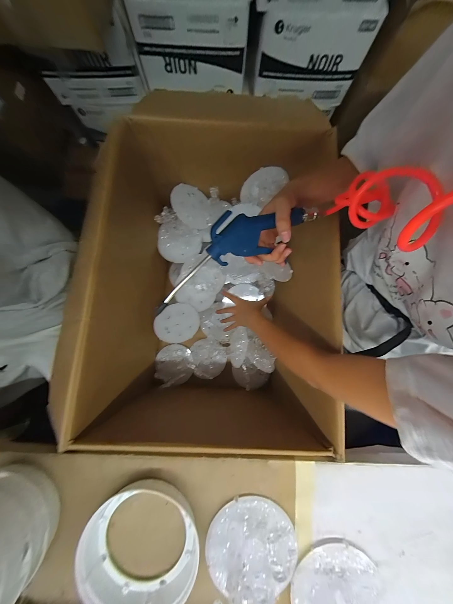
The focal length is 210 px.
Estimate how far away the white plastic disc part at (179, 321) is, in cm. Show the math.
Edges: (153, 323), (200, 323)
Physical span ≈ 14.1 cm
Span in the image = 200 − 153 = 47 px
Depth = focal length × physical span / span in the image = 210 × 14.1 / 47 = 63.0 cm
